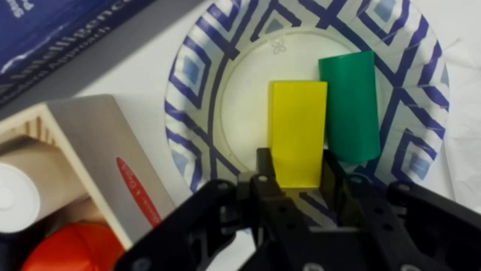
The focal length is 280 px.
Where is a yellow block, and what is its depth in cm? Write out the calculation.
Location: (298, 97)
Edges: (294, 187), (298, 81)
Size in the image = √((298 − 294)² + (187 − 81)²) = 106 px
Physical size ≈ 6.0 cm
Distance = focal length × physical size / size in the image = 280 × 6.0 / 106 = 15.8 cm
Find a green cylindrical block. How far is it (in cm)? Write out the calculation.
Location: (346, 70)
Edges: (346, 55), (354, 163)
Size in the image = √((354 − 346)² + (163 − 55)²) = 108 px
Physical size ≈ 6.1 cm
Distance = focal length × physical size / size in the image = 280 × 6.1 / 108 = 15.8 cm
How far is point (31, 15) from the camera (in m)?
0.126
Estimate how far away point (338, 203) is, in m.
0.133
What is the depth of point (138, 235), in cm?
14.1
